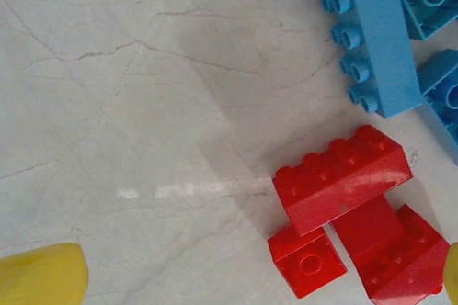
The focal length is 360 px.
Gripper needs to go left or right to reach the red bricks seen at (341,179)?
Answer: right
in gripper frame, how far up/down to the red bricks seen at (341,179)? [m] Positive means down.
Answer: 0.025
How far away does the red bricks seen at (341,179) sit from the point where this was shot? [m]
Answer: 0.170
